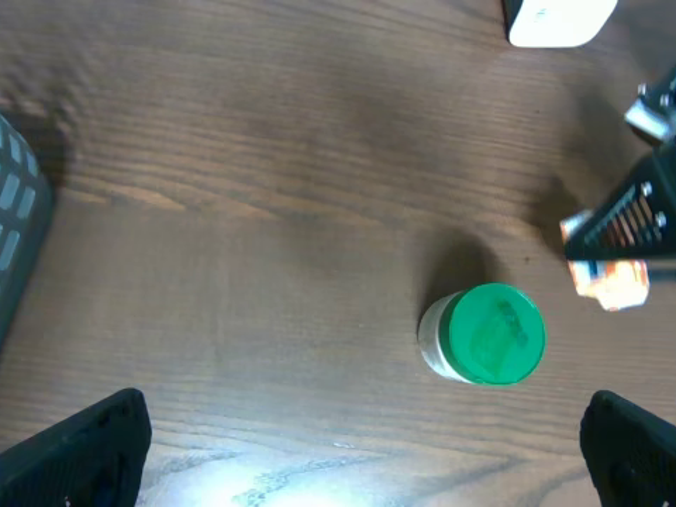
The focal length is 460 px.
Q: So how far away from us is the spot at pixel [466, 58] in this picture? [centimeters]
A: 42.6 centimeters.
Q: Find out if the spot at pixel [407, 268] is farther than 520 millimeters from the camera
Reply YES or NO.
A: NO.
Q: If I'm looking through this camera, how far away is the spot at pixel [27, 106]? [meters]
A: 0.384 meters.
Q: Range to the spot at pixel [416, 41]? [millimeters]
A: 424 millimeters.
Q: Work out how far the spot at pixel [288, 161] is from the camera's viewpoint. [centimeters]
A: 39.1 centimeters.
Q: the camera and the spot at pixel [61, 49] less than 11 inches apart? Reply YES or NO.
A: NO.
